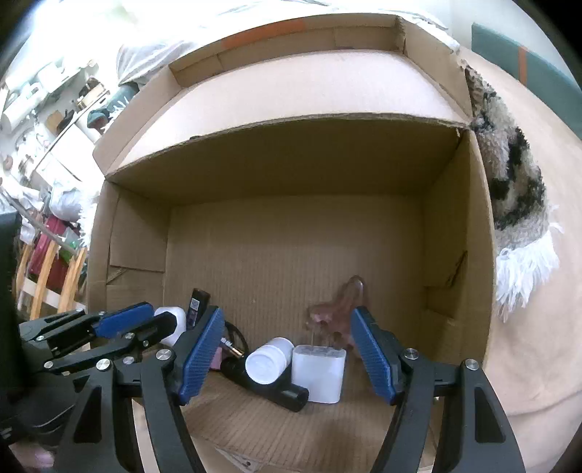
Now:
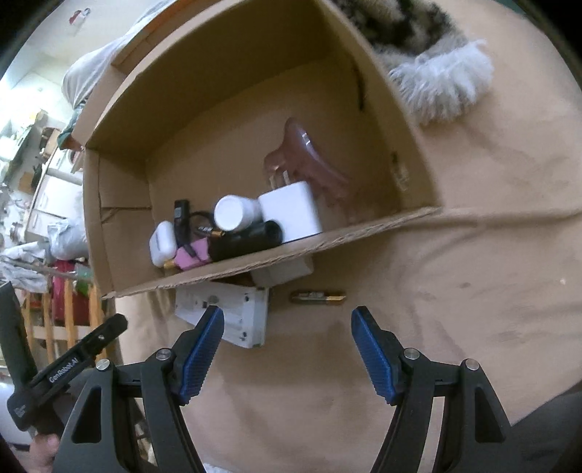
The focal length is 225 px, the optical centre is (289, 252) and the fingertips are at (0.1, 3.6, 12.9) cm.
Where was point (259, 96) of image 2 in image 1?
[329, 217]
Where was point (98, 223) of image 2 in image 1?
[103, 284]
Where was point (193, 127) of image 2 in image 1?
[240, 206]
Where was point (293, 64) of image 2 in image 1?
[381, 193]
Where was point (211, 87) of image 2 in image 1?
[284, 180]
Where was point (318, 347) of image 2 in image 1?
out of view
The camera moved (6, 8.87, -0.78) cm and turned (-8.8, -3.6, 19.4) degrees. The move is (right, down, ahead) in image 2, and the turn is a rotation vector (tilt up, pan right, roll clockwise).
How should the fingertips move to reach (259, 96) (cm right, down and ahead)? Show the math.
In image 1: (329, 217)
Lens distortion: too large to triangulate
Depth ≈ 18.6 cm
Right of the camera ≈ -3.1 cm
Down from the camera ≈ -15.7 cm
From the fingertips = (right, down, depth) − fingertips = (-3.1, -15.7, 18.6) − (0.1, 3.6, 12.9) = (-3.2, -19.3, 5.7) cm
Is that point where the fingertips would close? no
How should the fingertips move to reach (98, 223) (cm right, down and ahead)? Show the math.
In image 1: (103, 284)
Lens distortion: too large to triangulate
Depth ≈ 17.5 cm
Right of the camera ≈ -20.6 cm
Down from the camera ≈ -3.0 cm
From the fingertips = (right, down, depth) − fingertips = (-20.6, -3.0, 17.5) − (0.1, 3.6, 12.9) = (-20.7, -6.6, 4.6) cm
Is that point where the fingertips would close? no
